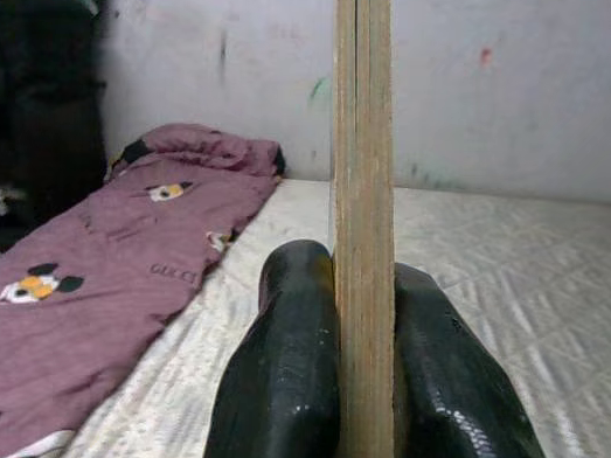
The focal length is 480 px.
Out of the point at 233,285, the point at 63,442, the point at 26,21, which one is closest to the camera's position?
the point at 63,442

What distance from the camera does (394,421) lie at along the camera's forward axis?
65 millimetres

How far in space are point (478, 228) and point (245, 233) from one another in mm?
567

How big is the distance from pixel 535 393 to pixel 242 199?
795 mm

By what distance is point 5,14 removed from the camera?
3.396ft

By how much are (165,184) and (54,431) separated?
83.2cm

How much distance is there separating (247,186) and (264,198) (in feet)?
0.21

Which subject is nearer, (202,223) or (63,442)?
(63,442)

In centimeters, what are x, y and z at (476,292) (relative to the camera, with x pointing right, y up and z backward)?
(31.8, -11.9, -87.6)

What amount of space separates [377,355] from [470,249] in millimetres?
1042

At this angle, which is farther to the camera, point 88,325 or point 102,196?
point 102,196

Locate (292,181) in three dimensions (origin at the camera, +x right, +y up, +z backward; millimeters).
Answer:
(-39, 143, -1437)

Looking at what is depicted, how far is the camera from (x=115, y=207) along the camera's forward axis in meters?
1.14

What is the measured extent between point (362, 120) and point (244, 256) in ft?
3.05

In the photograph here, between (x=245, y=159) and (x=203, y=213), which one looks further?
(x=245, y=159)

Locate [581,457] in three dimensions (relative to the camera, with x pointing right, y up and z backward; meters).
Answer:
(0.325, -0.270, -0.544)

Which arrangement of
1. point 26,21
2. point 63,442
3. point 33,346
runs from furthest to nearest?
1. point 26,21
2. point 33,346
3. point 63,442

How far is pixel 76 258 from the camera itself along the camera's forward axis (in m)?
0.93

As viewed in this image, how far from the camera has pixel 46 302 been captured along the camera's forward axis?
0.80 m

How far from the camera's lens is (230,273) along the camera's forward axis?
92.5 cm

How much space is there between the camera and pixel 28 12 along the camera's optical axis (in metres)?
1.06

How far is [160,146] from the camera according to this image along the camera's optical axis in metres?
1.43

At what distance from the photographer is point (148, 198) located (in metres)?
1.20
